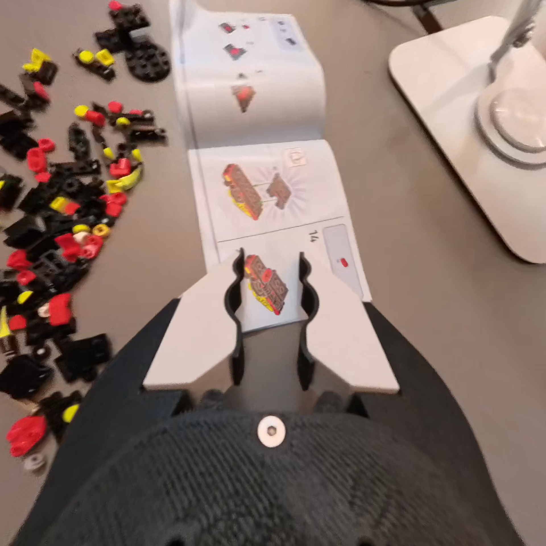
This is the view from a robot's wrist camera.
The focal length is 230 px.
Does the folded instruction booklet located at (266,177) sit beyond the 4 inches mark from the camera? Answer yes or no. yes
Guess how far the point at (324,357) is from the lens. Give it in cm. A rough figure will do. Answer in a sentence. The camera is separated from the point at (324,357) by 7 centimeters.
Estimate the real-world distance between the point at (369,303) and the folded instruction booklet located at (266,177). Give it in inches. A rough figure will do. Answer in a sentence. The 3D distance between the point at (369,303) and the folded instruction booklet located at (266,177) comes to 5 inches.
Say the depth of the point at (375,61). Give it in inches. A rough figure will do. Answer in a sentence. From where the picture was taken, the point at (375,61) is about 8 inches away.
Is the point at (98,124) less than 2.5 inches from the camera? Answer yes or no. no
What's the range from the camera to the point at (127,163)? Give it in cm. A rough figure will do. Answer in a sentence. The point at (127,163) has a depth from the camera of 15 centimeters.
